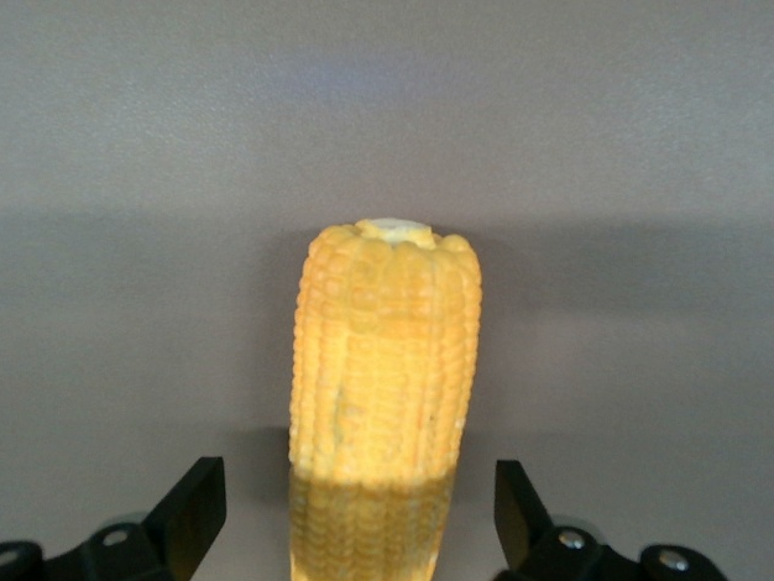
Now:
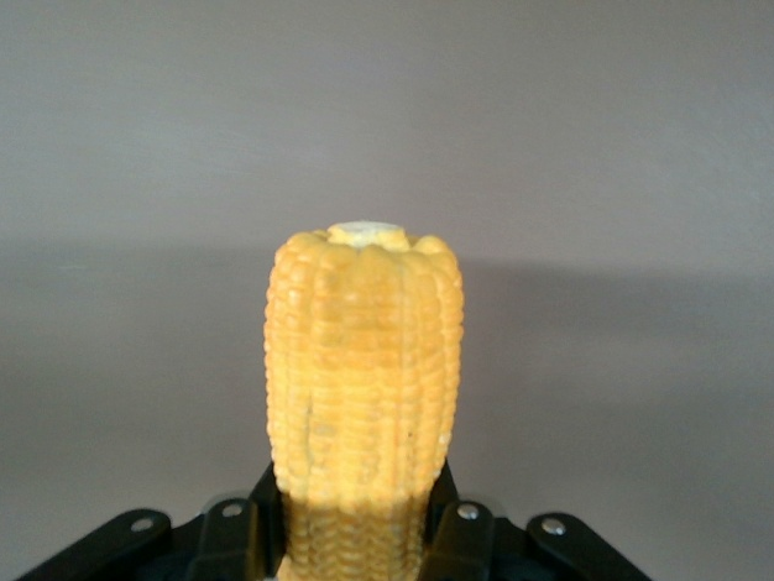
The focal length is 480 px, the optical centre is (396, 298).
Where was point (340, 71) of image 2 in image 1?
out of view
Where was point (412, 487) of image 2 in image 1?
moved
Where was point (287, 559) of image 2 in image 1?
moved
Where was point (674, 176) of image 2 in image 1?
[679, 27]
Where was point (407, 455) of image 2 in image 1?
moved
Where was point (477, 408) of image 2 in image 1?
hidden
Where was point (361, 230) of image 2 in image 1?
moved
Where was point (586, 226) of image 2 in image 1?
[536, 122]
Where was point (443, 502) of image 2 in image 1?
on the gripper
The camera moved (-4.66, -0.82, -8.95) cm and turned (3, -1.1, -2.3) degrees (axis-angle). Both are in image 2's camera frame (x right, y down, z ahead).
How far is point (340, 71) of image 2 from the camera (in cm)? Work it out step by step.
Same point in image 1: out of view, so can't triangulate
Depth: about 22.8 cm
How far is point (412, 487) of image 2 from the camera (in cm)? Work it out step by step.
Same point in image 1: it moved, so can't triangulate
Depth: about 11.7 cm
